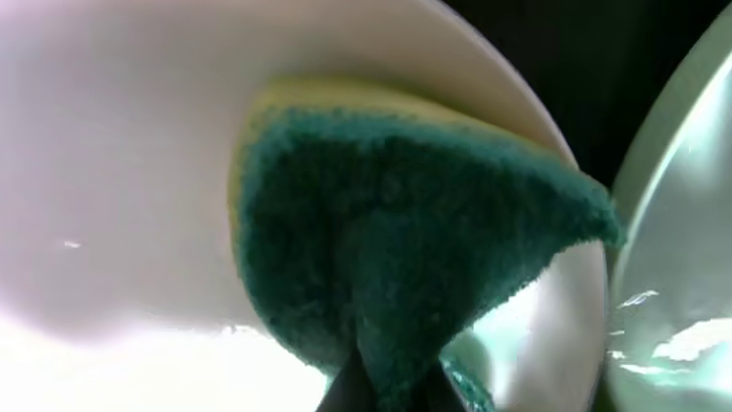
Camera-to-spot at pixel column 592, row 138 range? Answer in cm. about 10 cm
Point to a sponge, then give the depth in cm. column 401, row 229, 8 cm
Find the depth of the spot at pixel column 661, row 100. Answer in cm. about 11 cm
